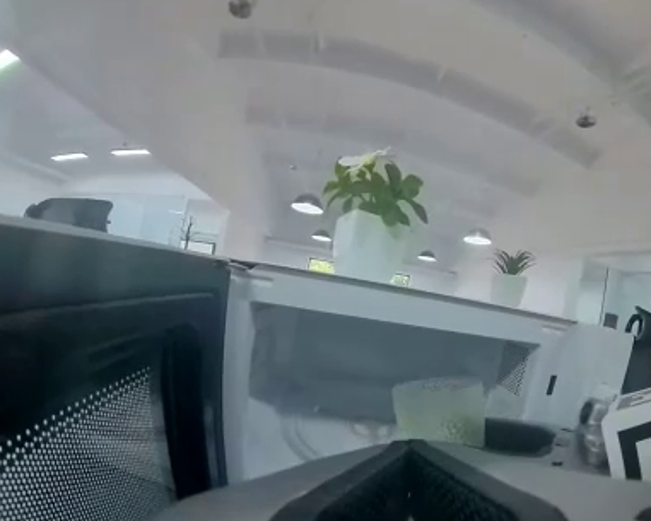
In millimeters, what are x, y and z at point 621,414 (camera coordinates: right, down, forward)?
(137, 70, 56)

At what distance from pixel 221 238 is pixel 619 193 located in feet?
21.957

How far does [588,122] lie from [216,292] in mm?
2893

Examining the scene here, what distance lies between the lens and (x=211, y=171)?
4.403 metres

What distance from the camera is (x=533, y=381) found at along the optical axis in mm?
185

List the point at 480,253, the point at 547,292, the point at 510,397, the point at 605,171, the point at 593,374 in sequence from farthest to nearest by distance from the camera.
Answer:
1. the point at 480,253
2. the point at 547,292
3. the point at 605,171
4. the point at 510,397
5. the point at 593,374

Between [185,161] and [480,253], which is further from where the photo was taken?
[480,253]

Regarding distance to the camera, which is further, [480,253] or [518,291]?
[480,253]

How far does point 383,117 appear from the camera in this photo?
3.536 meters

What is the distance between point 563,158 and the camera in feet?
8.947

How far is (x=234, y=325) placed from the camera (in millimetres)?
204

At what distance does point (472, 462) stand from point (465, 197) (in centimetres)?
519.6

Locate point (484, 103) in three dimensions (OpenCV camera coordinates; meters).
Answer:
(1.848, -2.116, 2.700)

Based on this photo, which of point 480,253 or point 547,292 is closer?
point 547,292

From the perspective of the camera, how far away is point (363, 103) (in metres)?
3.426

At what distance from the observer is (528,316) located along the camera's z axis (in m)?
0.188

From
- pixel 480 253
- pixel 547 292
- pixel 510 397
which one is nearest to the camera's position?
pixel 510 397

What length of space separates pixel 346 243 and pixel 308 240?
6.260 meters

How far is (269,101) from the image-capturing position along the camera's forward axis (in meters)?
3.740

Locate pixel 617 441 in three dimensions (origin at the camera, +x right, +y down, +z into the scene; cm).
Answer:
(13.0, 8.1, 5.0)

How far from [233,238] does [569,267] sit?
6.240 metres

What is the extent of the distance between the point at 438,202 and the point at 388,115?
6.915 ft

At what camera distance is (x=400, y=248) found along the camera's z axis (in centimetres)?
27.0
